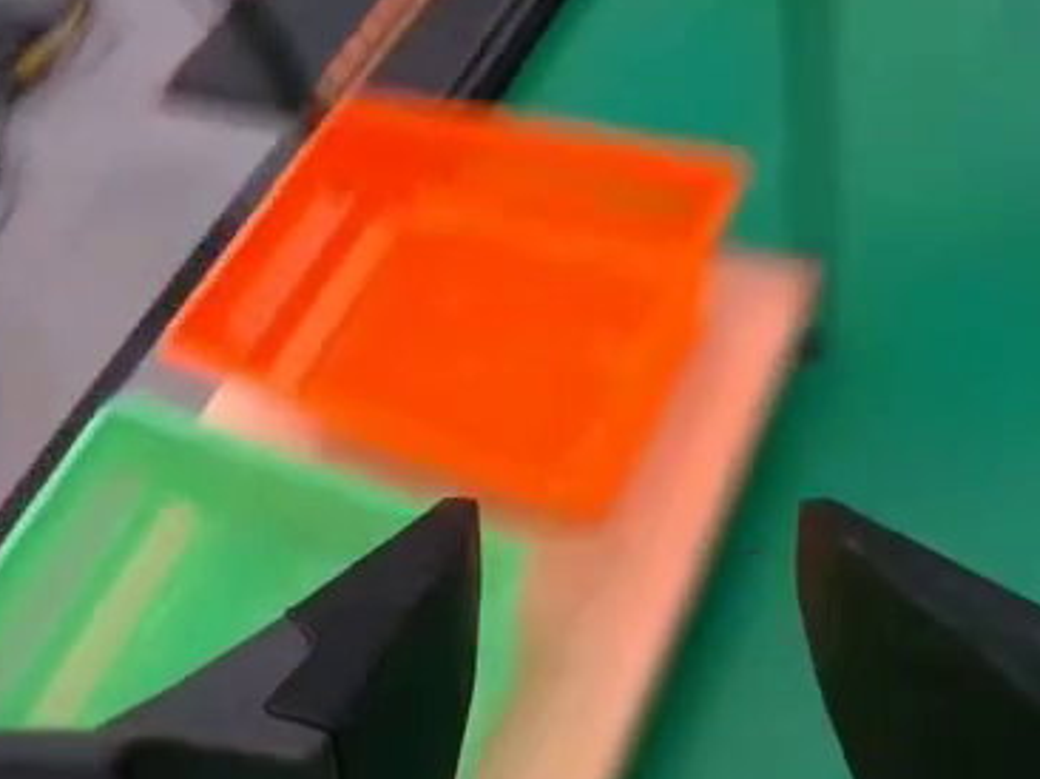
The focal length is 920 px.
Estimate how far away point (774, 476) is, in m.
0.32
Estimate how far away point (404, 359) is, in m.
0.33
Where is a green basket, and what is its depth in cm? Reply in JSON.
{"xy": [186, 530], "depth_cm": 30.4}
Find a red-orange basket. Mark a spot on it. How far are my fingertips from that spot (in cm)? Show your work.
Where the fingertips would meet: pixel (641, 553), depth: about 11.0 cm
Red-orange basket: pixel (450, 288), depth: about 33.7 cm
Forward = object depth - fingertip depth = 33.7 - 11.0 = 22.7 cm
Right of the fingertips: about -4.9 cm
Down from the fingertips: about -5.7 cm
Distance = sqrt(forward^2 + right^2 + down^2) = sqrt(22.7^2 + (-4.9)^2 + (-5.7)^2) = 23.9 cm
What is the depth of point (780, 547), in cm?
30.4
